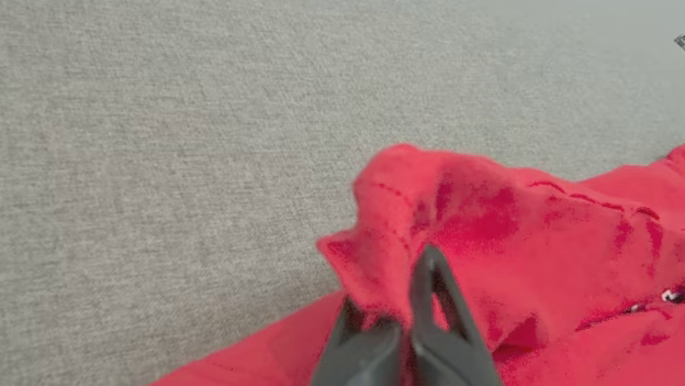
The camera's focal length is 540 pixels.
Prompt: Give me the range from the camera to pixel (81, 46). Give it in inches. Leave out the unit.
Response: 7.4

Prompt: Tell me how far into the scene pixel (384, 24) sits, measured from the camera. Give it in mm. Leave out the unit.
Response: 273

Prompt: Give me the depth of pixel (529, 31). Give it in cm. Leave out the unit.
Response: 34.7

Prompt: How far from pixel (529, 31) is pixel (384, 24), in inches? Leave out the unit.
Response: 5.1

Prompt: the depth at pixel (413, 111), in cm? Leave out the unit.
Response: 23.5

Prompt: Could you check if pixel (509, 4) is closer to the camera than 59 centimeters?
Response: yes

